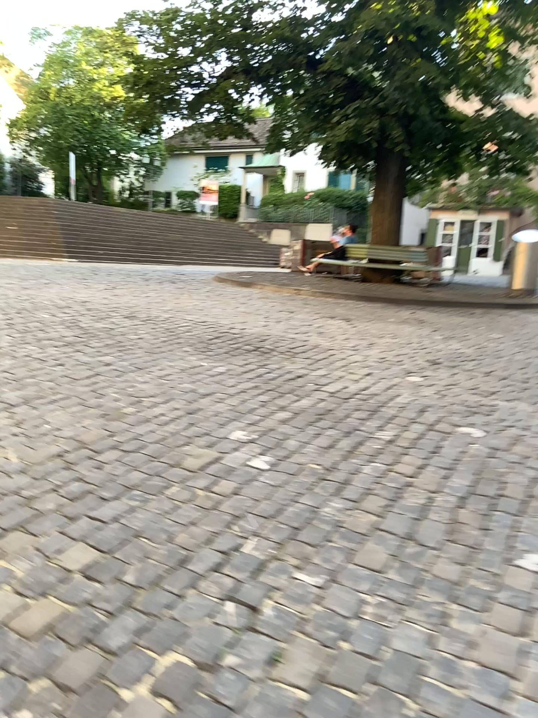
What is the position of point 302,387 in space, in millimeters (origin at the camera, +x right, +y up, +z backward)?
(254, -263, -4371)

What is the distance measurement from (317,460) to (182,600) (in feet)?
4.38

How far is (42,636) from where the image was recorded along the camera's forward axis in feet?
5.63

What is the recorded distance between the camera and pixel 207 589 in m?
1.98

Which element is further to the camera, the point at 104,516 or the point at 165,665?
the point at 104,516

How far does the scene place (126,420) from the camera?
11.2 ft

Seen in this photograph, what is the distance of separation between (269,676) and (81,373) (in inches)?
118

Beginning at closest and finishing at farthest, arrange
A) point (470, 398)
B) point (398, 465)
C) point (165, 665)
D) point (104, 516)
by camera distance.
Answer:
1. point (165, 665)
2. point (104, 516)
3. point (398, 465)
4. point (470, 398)

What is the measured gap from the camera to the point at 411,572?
7.17 feet

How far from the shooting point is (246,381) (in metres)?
4.37

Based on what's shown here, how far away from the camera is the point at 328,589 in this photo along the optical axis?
2.04 m

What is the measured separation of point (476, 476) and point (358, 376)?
1.82 metres

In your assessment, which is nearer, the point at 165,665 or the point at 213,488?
the point at 165,665

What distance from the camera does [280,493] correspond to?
2709 mm

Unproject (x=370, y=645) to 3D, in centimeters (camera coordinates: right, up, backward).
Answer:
(31, -88, -179)

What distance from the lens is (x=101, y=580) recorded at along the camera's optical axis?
197 cm

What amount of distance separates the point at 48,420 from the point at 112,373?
101 cm

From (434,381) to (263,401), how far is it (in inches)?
61.9

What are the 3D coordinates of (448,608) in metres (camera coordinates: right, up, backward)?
(0.60, -0.86, -1.99)

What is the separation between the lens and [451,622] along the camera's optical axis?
192cm

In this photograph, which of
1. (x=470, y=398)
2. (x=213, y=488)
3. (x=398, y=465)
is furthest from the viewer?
(x=470, y=398)

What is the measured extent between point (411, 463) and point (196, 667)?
1.82 m
